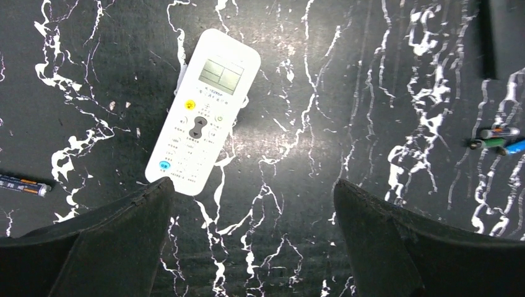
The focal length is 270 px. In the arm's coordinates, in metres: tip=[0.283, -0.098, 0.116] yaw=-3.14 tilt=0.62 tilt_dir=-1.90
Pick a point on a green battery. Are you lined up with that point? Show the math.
Green battery: at (493, 142)
Going straight down, the gripper lands at: (229, 138)
Error right in the picture ≈ 0.302 m
Error up in the picture ≈ -0.019 m
Picture right, in the arm's axes = (cos(yaw), sin(yaw)) = (cos(-3.14), sin(-3.14)) = (-1.000, -0.002)
Picture up, in the arm's axes = (-sin(yaw), cos(yaw)) = (0.002, -1.000)
Move = error right * picture right + error up * picture up = 0.302 * (-1.000, -0.002) + (-0.019) * (0.002, -1.000) = (-0.302, 0.018) m
New position = tip + move = (0.283, -0.098) + (-0.302, 0.018) = (-0.019, -0.080) m
Distance to move = sqrt((-0.302)^2 + 0.018^2) = 0.303 m
Lined up (within 0.02 m)? 0.303 >= 0.02, so no
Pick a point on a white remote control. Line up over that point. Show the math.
White remote control: at (225, 63)
Going straight down, the gripper lands at: (229, 138)
Error right in the picture ≈ -0.005 m
Error up in the picture ≈ 0.065 m
Picture right, in the arm's axes = (cos(yaw), sin(yaw)) = (cos(-3.14), sin(-3.14)) = (-1.000, -0.002)
Picture up, in the arm's axes = (-sin(yaw), cos(yaw)) = (0.002, -1.000)
Move = error right * picture right + error up * picture up = -0.005 * (-1.000, -0.002) + 0.065 * (0.002, -1.000) = (0.005, -0.065) m
New position = tip + move = (0.283, -0.098) + (0.005, -0.065) = (0.288, -0.163) m
Distance to move = sqrt(0.005^2 + (-0.065)^2) = 0.065 m
Lined up before the move (within 0.02 m)? 0.065 >= 0.02, so no
